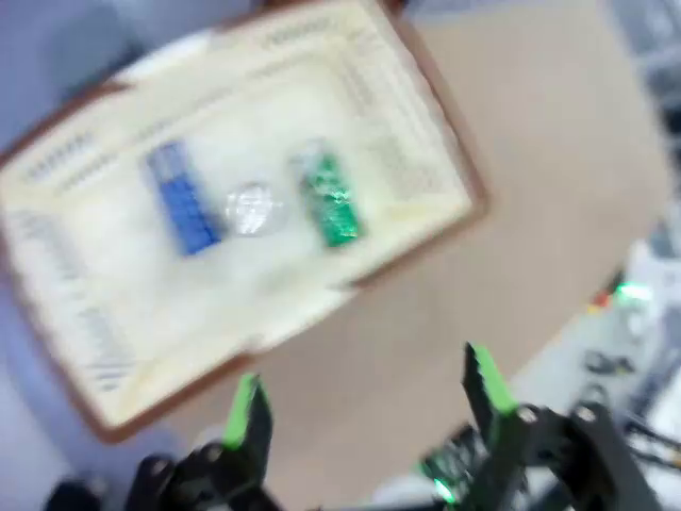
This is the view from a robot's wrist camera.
Prompt: From this vantage point, how far off is the green can at pixel column 331, row 202, in centimetres?
Response: Estimated at 44.7 centimeters.

Prompt: Any idea how far the green can at pixel column 331, row 202 is from the blue can at pixel column 183, row 202, in centimetres?
Response: 17.0 centimeters or so.

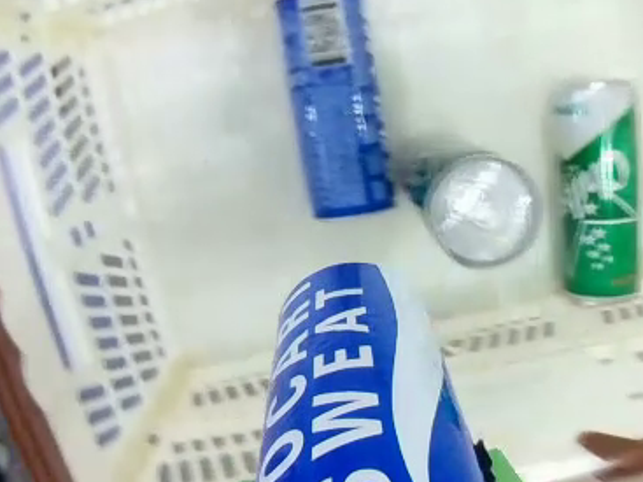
Prompt: From this vantage point, how far off is the green can at pixel column 596, row 188, in centimetres?
Response: Estimated at 35.3 centimeters.

Prompt: Any idea how far the point at column 63, row 16 is from the point at column 242, row 372, in centimetres?
Response: 24.5 centimeters or so.

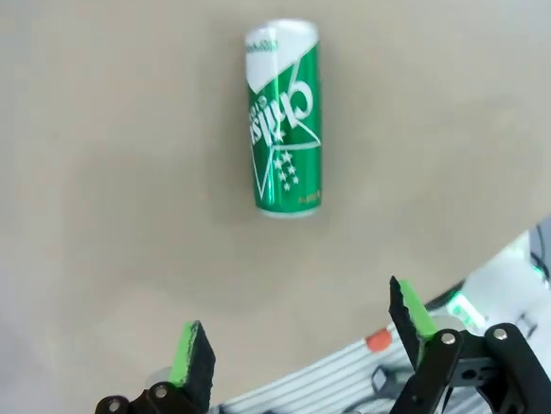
Prompt: From this vantage point, how far off is the green can at pixel column 284, row 119, in centimetres?
Response: Estimated at 22.3 centimeters.

Prompt: Any idea how far the green can at pixel column 284, row 119 is from the point at column 430, row 260, in centimetres?
Response: 23.4 centimeters or so.

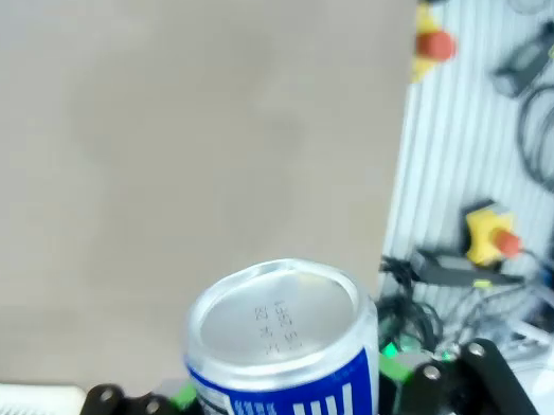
Prompt: From this vantage point, how far off is the point at column 390, row 0, in centimetres?
Response: Estimated at 30.2 centimeters.

Prompt: Any idea how far the point at column 260, row 238 is from the point at column 61, row 236, in centimetres?
Response: 18.5 centimeters or so.

